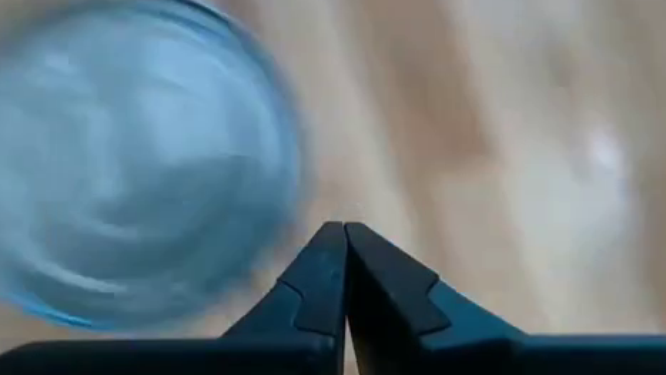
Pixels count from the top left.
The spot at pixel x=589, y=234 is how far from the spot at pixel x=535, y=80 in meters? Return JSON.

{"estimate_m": 0.062}

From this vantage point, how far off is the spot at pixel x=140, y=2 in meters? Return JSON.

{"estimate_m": 0.142}

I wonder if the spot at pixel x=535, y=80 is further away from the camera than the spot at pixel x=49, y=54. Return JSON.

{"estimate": true}

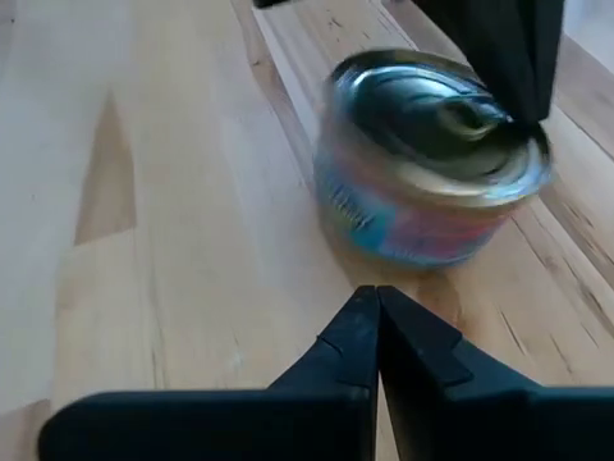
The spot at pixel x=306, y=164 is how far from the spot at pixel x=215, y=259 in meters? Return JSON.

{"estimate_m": 0.066}

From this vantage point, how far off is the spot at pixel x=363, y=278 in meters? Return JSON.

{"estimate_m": 0.175}

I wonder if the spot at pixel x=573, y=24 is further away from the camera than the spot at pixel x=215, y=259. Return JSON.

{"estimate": true}

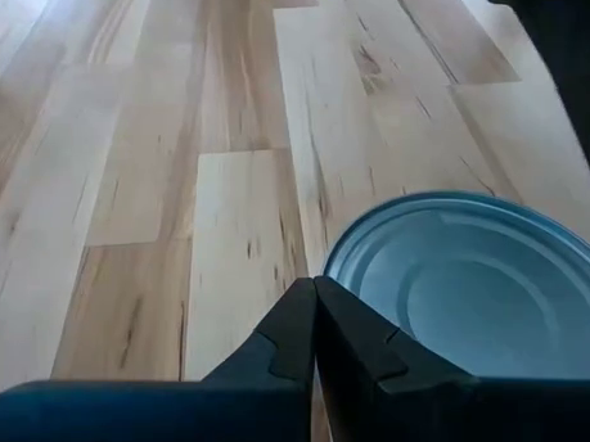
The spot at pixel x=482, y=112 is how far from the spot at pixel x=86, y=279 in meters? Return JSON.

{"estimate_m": 0.185}

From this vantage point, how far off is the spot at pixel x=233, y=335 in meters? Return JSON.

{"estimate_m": 0.126}

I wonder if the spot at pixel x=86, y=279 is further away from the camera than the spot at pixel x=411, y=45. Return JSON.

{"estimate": false}

